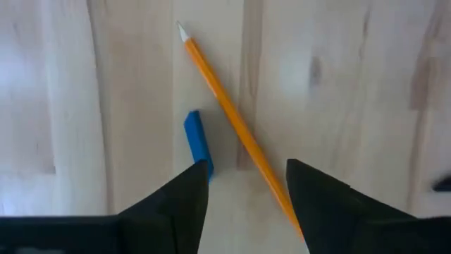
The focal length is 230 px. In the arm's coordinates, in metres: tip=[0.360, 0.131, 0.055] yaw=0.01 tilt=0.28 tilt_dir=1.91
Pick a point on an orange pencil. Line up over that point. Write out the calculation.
Orange pencil: at (233, 121)
Spot straight below the gripper: (248, 152)
Error right in the image ≈ -0.010 m
Error up in the image ≈ 0.021 m
Image right, in the arm's axes = (cos(yaw), sin(yaw)) = (cos(0.01), sin(0.01)) = (1.000, 0.010)
Image up, in the arm's axes = (-sin(yaw), cos(yaw)) = (-0.010, 1.000)
Move = error right × image right + error up × image up = -0.010 × (1.000, 0.010) + 0.021 × (-0.010, 1.000) = (-0.010, 0.021) m
Goal = tip + move = (0.360, 0.131) + (-0.010, 0.021) = (0.350, 0.152) m
Length of the move = √((-0.010)² + 0.021²) = 0.023 m
Already lined up (within 0.02 m)? 0.023 ≥ 0.02, so no
